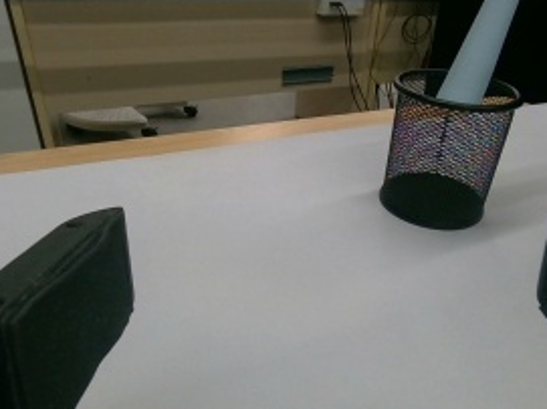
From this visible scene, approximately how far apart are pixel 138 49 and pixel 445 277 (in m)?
1.29

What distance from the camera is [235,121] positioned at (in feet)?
7.20

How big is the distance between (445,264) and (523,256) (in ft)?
0.20

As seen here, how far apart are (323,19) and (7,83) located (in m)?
1.00

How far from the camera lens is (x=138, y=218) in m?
0.32

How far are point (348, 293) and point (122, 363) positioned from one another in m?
0.13

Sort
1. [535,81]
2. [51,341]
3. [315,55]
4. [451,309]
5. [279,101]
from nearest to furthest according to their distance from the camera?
[51,341]
[451,309]
[535,81]
[315,55]
[279,101]

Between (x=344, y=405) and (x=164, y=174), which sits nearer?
(x=344, y=405)

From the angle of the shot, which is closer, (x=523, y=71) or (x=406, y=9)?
(x=523, y=71)

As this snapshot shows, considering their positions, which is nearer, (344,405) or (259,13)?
(344,405)

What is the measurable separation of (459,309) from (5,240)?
29.1 cm

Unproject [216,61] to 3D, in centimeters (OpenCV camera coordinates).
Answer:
(-18.7, -47.9, 146.1)

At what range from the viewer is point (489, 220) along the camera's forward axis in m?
0.34

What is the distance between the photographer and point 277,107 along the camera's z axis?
238.2 centimetres

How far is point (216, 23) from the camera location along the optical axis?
138.8cm

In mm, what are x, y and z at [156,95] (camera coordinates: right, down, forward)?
(-384, -360, 1450)

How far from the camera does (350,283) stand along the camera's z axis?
269 millimetres

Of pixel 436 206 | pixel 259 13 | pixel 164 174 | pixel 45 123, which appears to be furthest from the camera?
pixel 259 13

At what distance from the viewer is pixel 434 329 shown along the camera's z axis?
0.24 meters

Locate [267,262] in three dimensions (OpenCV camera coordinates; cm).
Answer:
(-0.4, 3.8, 28.4)

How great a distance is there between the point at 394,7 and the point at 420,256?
4.989 ft

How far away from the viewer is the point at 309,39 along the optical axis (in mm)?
1525

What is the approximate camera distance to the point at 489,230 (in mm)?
324
